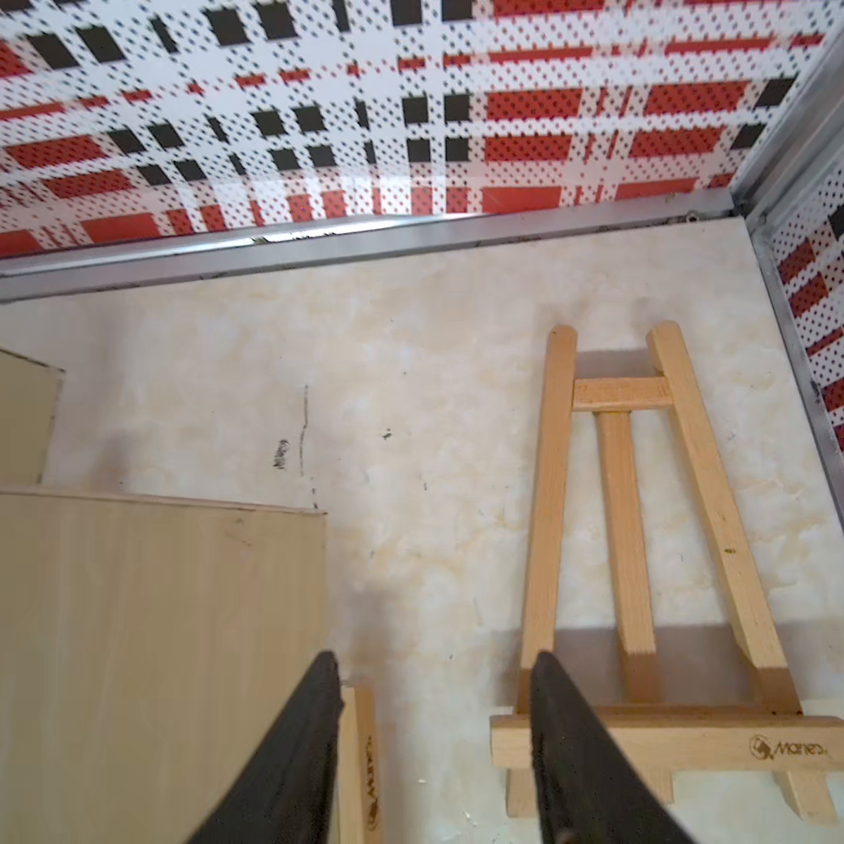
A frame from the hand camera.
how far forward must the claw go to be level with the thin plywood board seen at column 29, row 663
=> Around 3.5 cm to go.
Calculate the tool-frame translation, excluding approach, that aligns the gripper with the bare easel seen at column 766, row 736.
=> Move the gripper 17.3 cm right and 15.8 cm down.
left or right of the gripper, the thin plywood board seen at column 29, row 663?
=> Left, no doubt.
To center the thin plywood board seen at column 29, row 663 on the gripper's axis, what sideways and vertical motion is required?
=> It's 12.4 cm left and 4.2 cm down.
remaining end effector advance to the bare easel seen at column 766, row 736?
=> 8.7 cm.
